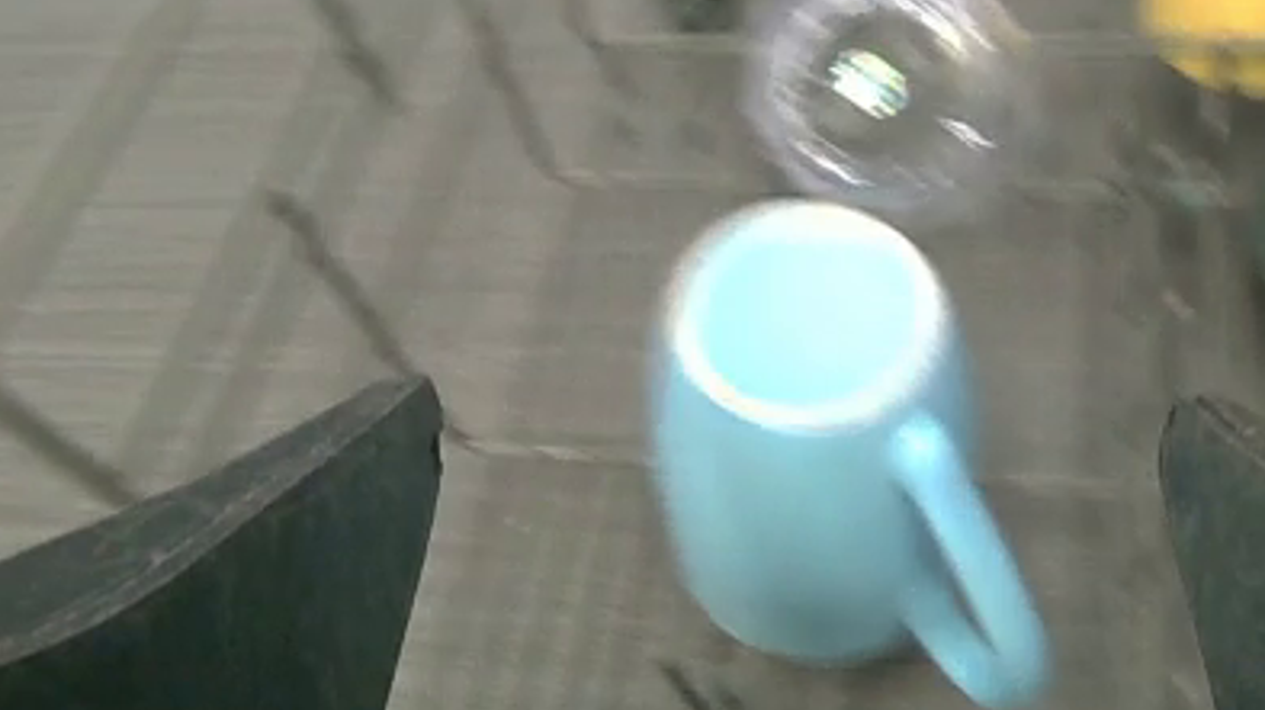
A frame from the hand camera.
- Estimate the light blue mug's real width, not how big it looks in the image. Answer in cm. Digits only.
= 7.7
